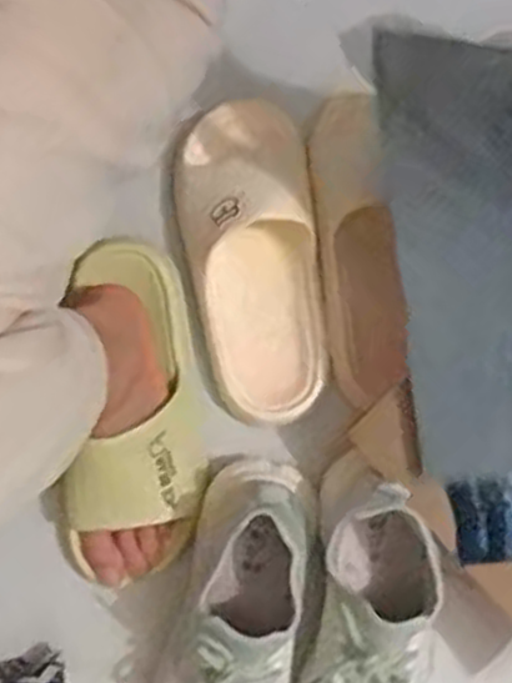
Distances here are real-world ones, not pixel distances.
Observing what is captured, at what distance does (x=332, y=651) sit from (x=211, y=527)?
0.453ft

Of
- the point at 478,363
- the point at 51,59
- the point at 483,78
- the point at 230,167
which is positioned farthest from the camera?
the point at 230,167

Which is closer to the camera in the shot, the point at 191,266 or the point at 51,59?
the point at 51,59

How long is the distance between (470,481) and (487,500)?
0.017m

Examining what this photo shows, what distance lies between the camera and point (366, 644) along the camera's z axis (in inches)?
24.72

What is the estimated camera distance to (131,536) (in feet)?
2.348

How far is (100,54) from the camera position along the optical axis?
0.402 metres

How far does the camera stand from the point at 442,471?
0.663m

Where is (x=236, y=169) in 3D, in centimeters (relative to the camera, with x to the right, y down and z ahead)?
(-1.6, -13.9, 73.7)

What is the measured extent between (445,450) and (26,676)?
35.0cm

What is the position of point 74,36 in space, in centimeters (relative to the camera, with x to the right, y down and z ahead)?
(-7.9, -13.2, 39.2)

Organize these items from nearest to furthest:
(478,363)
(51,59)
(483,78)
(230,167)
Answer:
(51,59) < (483,78) < (478,363) < (230,167)

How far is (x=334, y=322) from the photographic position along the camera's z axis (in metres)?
0.753

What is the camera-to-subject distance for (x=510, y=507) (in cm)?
64.7

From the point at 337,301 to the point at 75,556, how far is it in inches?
11.27

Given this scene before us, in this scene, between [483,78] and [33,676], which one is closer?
[483,78]

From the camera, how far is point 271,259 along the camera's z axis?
757 millimetres

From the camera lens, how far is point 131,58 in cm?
41.9

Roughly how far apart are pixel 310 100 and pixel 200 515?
0.360 m

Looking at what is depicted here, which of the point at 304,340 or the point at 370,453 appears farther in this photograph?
the point at 304,340

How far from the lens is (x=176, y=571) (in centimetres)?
72.4

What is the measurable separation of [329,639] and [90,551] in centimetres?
19.8

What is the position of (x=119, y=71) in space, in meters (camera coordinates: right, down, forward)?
(-0.062, -0.122, 0.412)
